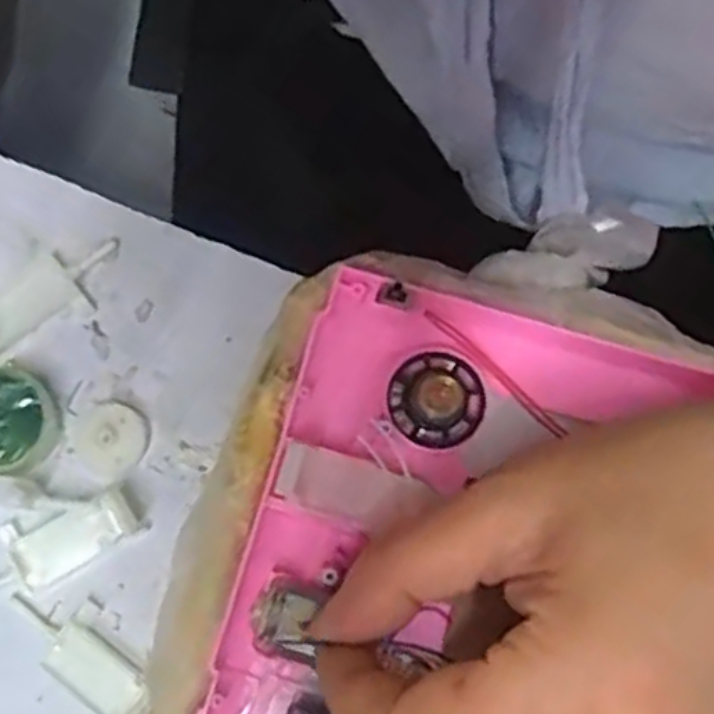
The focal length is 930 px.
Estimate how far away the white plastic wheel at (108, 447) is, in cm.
30.0
